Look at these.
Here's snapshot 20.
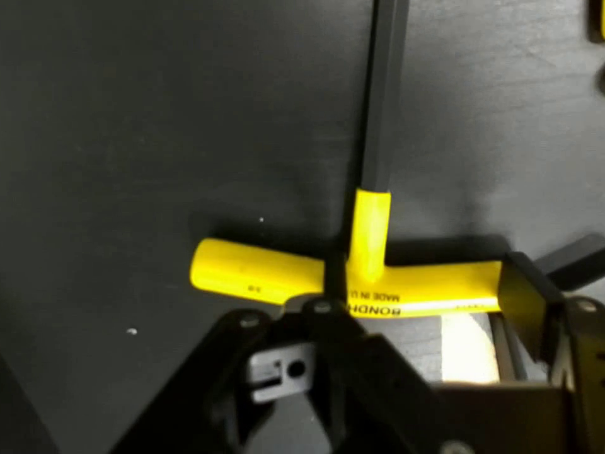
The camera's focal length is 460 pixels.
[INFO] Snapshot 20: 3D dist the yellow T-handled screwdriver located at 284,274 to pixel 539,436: 10.5 centimeters
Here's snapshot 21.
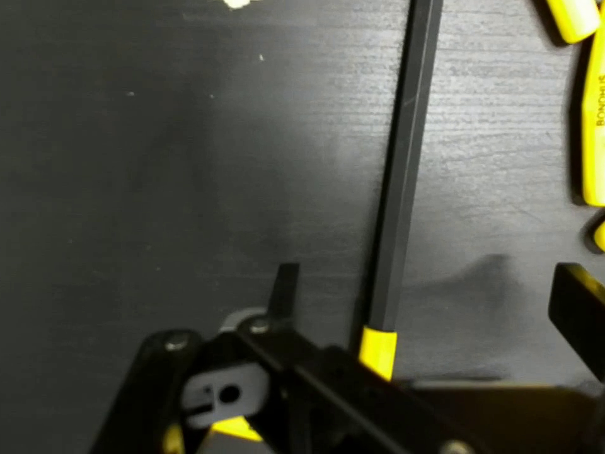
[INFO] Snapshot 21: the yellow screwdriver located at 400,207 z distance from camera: 17.1 centimeters
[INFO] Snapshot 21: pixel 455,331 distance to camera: 18.1 centimeters
